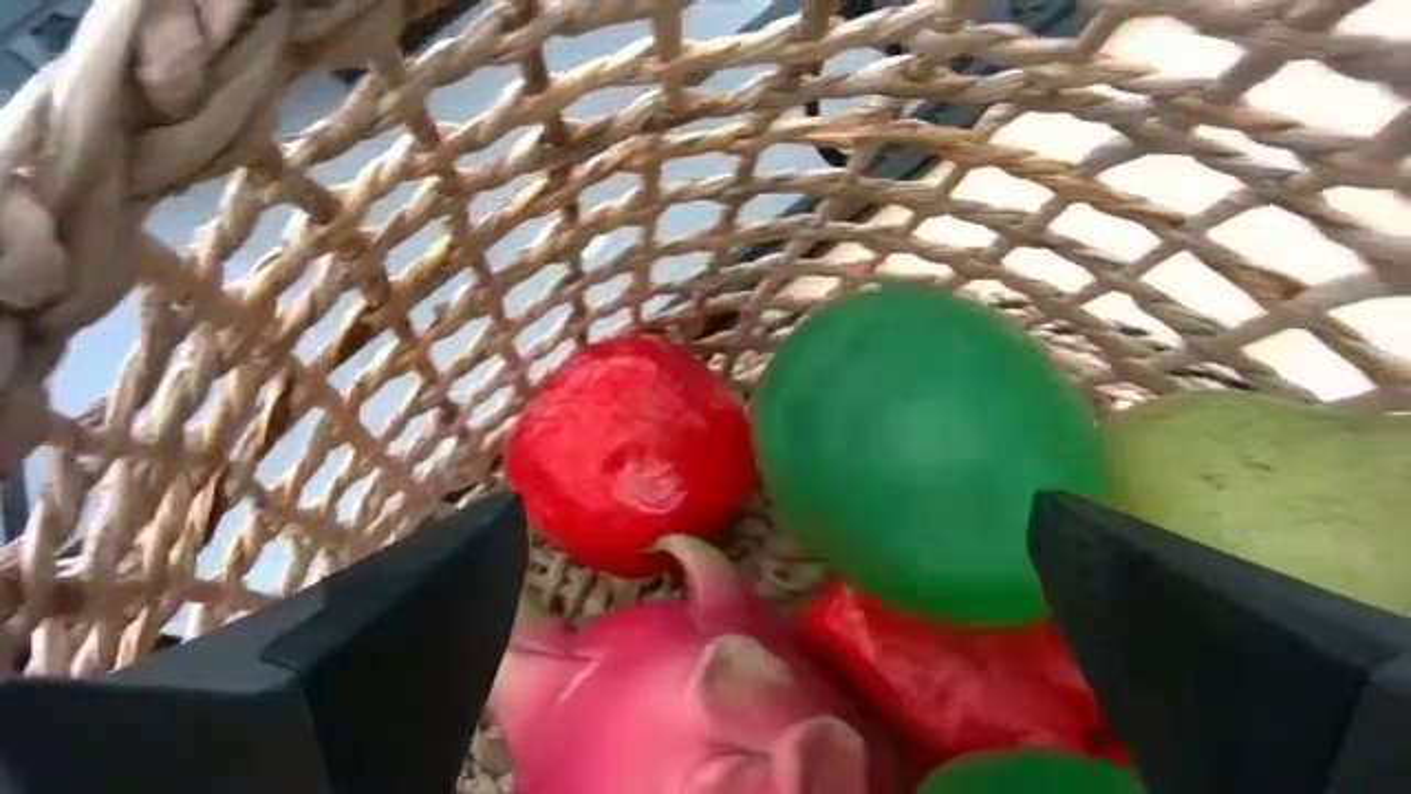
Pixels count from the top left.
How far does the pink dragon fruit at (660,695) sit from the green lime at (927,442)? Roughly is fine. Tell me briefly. Roughly 0.08 m.
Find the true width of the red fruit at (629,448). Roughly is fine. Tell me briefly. Around 0.08 m across.
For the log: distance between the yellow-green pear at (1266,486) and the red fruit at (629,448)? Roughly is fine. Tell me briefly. Around 0.16 m, point to point.
